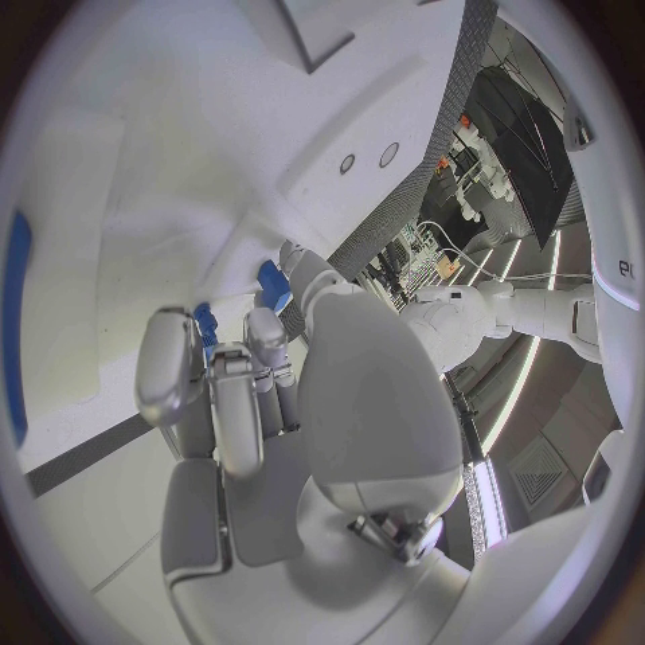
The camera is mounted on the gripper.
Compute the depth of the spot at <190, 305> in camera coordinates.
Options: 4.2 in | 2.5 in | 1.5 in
4.2 in

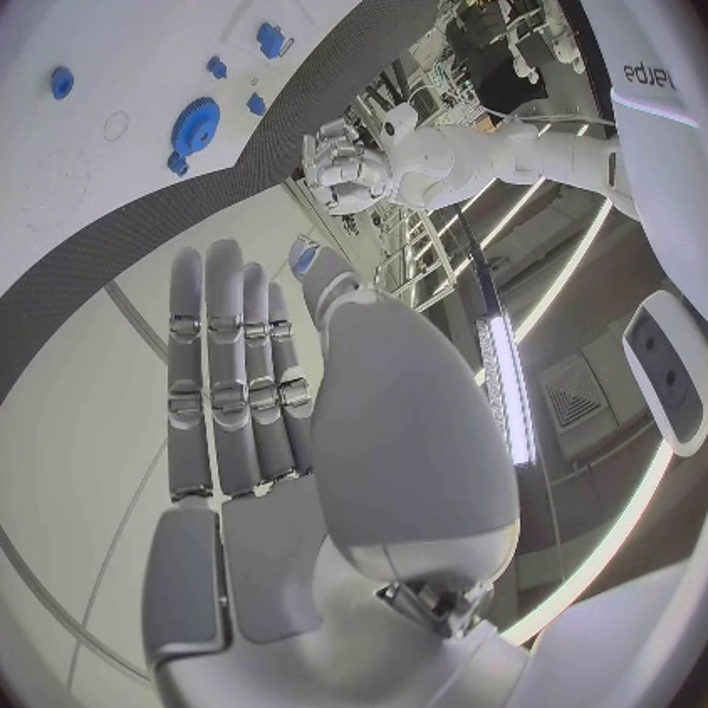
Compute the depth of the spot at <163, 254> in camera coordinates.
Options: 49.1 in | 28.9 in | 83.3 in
28.9 in

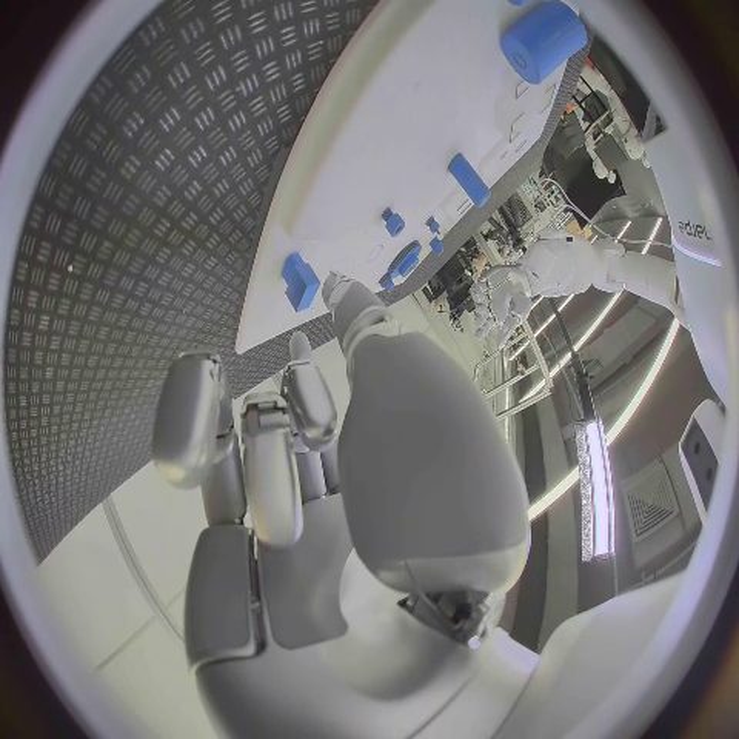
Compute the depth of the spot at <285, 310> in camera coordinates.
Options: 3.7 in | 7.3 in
7.3 in

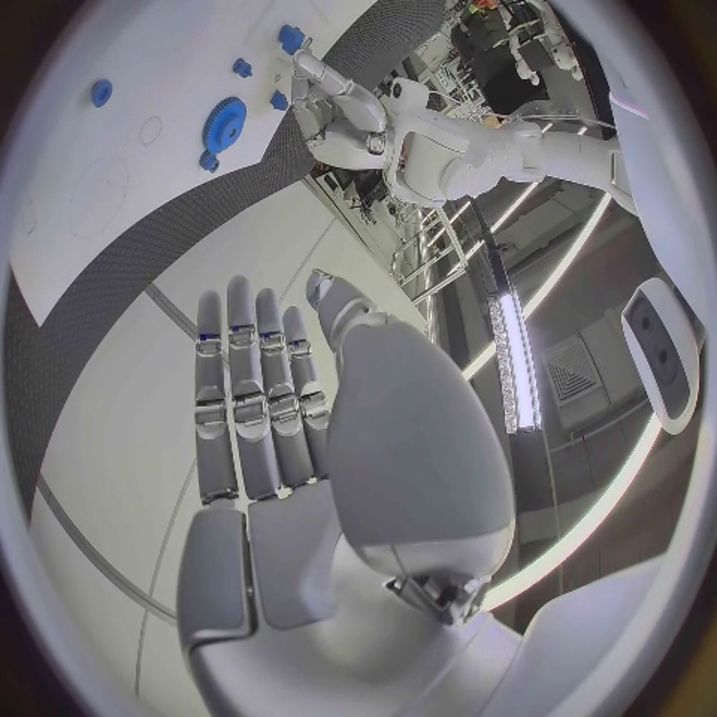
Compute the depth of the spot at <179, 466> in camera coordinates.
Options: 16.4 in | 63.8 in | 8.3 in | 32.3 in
32.3 in

